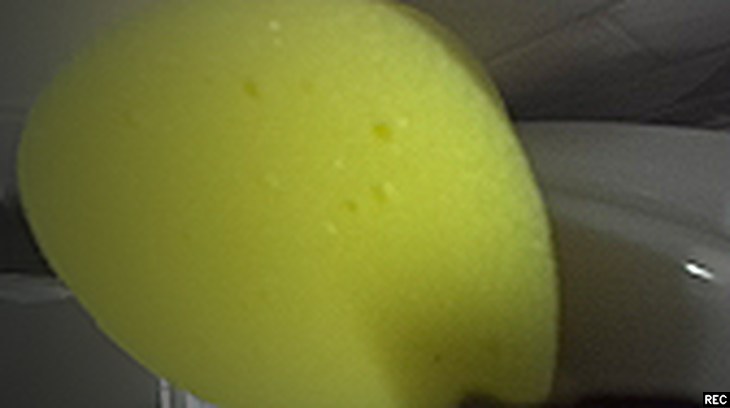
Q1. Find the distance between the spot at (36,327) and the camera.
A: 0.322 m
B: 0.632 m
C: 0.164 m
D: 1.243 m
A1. A

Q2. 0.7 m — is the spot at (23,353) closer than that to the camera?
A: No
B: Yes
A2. B

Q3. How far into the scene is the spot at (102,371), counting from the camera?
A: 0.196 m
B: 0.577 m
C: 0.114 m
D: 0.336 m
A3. D

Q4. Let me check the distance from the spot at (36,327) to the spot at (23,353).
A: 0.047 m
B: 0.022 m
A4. B

